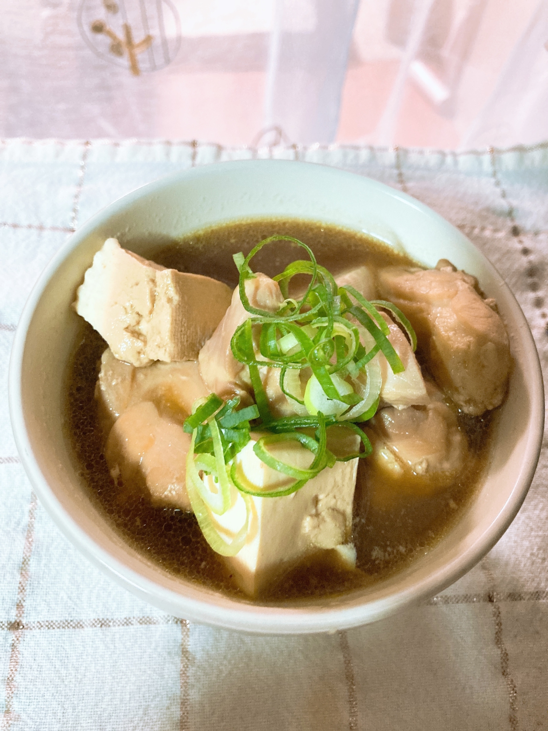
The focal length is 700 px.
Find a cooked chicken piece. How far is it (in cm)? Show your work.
Location: (453, 331)
Edge pixels: (412, 268), (499, 402)
Span in pixels = √((499 - 412)² + (402 - 268)²) = 160 px
Actual span ≈ 4.1 cm
Depth = focal length · actual span / span in pixels = 700 · 4.1 / 160 = 17.9 cm
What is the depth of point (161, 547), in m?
0.161
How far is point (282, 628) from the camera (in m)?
0.138
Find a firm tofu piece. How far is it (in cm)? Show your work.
Location: (288, 516)
Edge pixels: (230, 569), (357, 446)
Span in pixels = √((357 - 230)² + (569 - 446)²) = 177 px
Actual span ≈ 3.9 cm
Depth = focal length · actual span / span in pixels = 700 · 3.9 / 177 = 15.4 cm
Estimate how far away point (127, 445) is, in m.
0.170
